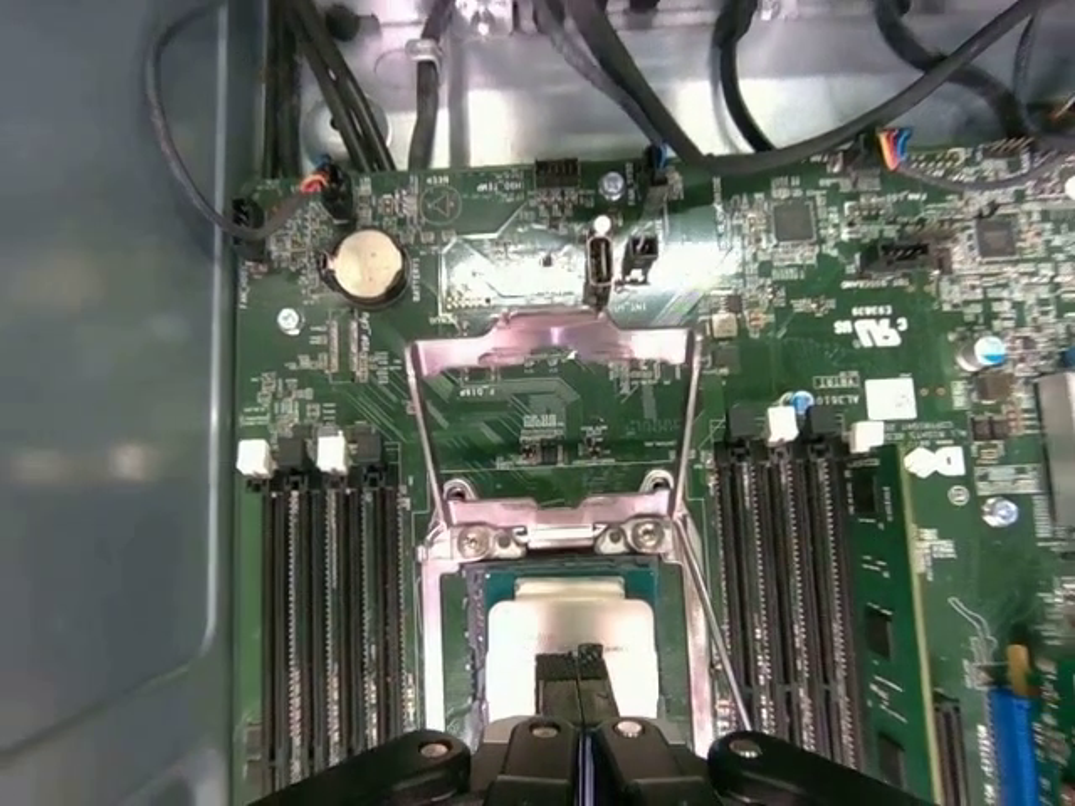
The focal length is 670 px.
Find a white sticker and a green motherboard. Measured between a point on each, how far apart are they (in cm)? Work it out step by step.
White sticker: at (891, 395), depth: about 18.5 cm
Green motherboard: at (870, 323), depth: about 18.8 cm
Gap across the image: about 2.1 cm
Depth gap = 18.8 - 18.5 = 0.3 cm
Straight-line distance = sqrt(gap across the image^2 + depth gap^2) = sqrt(2.1^2 + 0.3^2) = 2.1 cm
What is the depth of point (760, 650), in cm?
17.6
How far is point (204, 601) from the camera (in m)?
0.172
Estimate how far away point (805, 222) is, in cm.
19.2
